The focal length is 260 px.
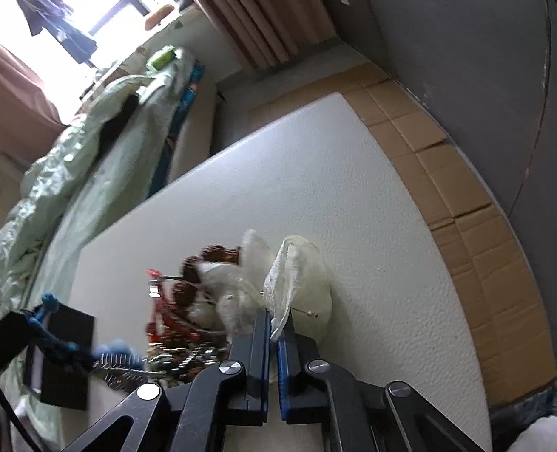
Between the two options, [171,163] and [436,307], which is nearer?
[436,307]

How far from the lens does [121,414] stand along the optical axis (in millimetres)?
45

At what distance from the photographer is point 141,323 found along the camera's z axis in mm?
194

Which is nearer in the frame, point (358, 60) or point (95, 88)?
point (358, 60)

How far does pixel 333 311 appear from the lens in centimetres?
12.8

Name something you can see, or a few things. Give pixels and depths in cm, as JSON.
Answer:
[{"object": "white plastic bag", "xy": [300, 271], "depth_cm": 10.6}]

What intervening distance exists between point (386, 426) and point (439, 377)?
0.177 ft

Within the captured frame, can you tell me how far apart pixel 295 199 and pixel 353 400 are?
0.140 metres

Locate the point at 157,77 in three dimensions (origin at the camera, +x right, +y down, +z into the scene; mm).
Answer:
(-480, -623, 867)

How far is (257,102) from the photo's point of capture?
125.6cm

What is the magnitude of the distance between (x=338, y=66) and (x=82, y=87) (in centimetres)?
223.9

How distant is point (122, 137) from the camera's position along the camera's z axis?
0.605 metres

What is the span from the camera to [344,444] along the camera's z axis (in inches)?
1.68

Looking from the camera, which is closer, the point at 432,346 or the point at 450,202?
the point at 432,346

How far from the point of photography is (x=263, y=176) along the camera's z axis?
20.9 centimetres

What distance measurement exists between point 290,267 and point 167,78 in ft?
3.464

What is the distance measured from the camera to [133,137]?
596 millimetres

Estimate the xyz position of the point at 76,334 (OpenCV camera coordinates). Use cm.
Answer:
(-21.7, 11.1, 20.1)
